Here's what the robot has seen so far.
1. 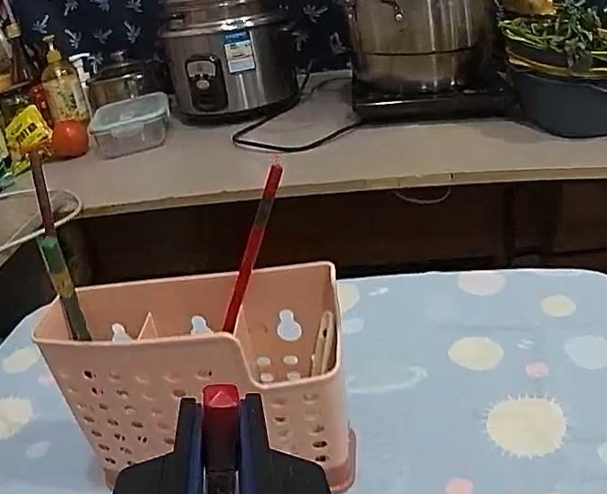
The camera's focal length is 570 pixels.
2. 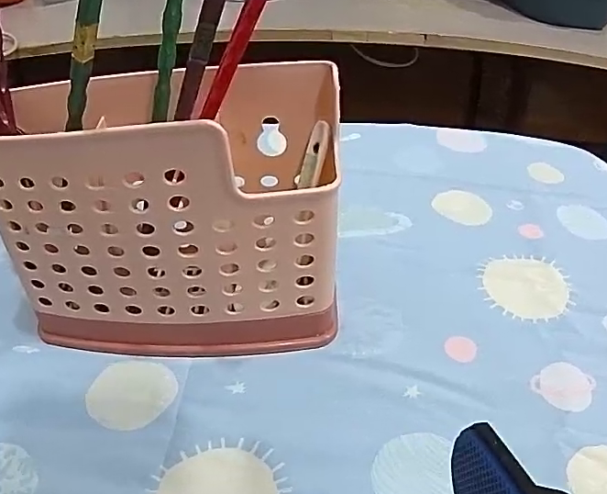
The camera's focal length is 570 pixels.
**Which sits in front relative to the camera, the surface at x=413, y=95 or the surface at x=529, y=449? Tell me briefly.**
The surface at x=529, y=449, it seems.

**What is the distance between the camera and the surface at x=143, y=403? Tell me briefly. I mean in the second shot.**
It's about 0.293 metres away.

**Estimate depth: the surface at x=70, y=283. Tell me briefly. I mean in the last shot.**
I'd estimate 0.294 metres.

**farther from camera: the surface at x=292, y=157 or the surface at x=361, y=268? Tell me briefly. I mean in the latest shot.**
Looks like the surface at x=361, y=268.

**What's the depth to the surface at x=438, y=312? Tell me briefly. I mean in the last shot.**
It's about 0.345 metres away.

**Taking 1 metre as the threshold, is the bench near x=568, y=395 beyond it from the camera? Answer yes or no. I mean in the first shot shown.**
no

